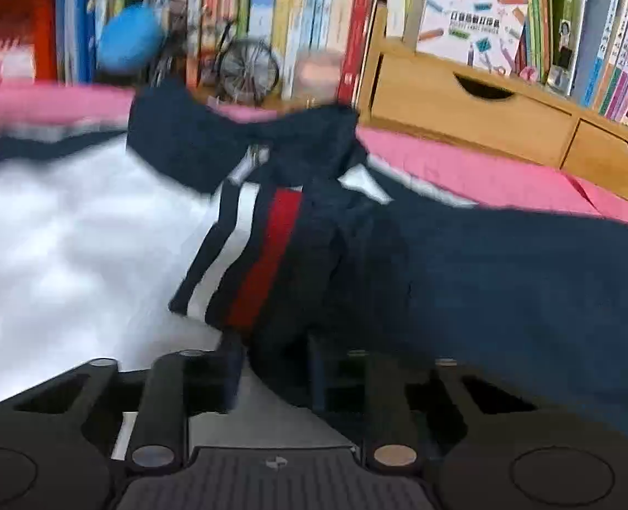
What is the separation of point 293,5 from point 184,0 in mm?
120

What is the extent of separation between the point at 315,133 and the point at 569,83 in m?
0.329

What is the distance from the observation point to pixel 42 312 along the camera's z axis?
14.4cm

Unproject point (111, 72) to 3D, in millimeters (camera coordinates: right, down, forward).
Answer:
(-216, -198, 377)

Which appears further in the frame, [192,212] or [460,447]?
[192,212]

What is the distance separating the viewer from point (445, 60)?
36.2cm

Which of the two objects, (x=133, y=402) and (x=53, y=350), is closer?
(x=133, y=402)

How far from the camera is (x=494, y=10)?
1.082ft

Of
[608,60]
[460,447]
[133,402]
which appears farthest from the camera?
[608,60]

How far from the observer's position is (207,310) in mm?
163

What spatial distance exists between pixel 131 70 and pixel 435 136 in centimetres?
32.7

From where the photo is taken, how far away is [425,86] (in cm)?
37.6

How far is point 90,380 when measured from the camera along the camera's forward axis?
74mm

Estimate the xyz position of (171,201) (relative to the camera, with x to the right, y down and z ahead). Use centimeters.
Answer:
(-8.3, -3.1, 23.1)

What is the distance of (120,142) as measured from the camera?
0.267 m

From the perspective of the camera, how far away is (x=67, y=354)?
132 millimetres

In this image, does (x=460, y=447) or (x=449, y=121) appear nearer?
(x=460, y=447)

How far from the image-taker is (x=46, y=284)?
15.6cm

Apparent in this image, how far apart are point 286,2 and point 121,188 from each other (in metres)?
0.291

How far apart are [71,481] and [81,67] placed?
0.480 m

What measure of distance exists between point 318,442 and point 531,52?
46.4 cm

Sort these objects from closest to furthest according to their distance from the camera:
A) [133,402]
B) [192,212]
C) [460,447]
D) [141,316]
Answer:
[460,447]
[133,402]
[141,316]
[192,212]

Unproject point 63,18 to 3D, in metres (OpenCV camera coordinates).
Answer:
(-0.276, -0.266, 0.343)
